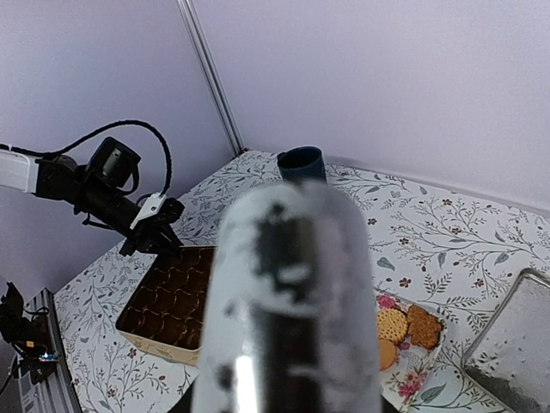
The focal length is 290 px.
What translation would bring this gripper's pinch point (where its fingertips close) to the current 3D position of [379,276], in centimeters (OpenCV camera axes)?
(14.5, 5.0, 29.7)

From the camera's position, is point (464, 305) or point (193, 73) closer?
point (464, 305)

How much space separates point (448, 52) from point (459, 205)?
0.260 m

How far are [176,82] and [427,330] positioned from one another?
82.0cm

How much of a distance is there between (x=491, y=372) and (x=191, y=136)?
0.871 metres

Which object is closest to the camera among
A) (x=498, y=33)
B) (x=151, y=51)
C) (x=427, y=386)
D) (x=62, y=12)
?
(x=427, y=386)

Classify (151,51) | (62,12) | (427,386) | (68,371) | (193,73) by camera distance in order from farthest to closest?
(193,73) > (151,51) > (62,12) > (68,371) > (427,386)

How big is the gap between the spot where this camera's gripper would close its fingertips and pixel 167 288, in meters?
0.377

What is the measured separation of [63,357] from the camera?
397 millimetres

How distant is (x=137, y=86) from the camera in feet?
2.225

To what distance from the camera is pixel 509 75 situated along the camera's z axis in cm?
31.7

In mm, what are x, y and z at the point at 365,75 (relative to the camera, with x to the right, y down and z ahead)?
(171, -246, 505)

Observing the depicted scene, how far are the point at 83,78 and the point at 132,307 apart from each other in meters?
0.561

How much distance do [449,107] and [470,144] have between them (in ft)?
0.251

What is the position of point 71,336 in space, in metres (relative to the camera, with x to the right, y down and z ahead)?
(-0.402, 0.260, 0.438)

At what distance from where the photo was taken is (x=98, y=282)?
1.838 ft

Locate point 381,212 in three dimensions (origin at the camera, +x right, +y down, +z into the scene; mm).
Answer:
(187, 14, 497)

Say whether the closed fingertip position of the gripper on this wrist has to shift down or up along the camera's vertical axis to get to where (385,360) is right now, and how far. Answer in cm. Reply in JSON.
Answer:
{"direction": "down", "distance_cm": 11.8}

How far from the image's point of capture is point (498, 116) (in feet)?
1.206

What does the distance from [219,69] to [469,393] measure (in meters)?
0.904

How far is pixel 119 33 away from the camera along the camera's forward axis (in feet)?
1.959

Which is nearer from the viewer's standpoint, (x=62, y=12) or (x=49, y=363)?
(x=49, y=363)

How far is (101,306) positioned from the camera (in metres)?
0.494

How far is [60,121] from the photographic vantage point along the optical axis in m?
0.556

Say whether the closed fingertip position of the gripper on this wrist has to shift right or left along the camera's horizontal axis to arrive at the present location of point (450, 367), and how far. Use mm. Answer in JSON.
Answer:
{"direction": "right", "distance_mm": 194}

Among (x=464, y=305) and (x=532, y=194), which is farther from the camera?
(x=532, y=194)

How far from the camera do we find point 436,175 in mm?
520
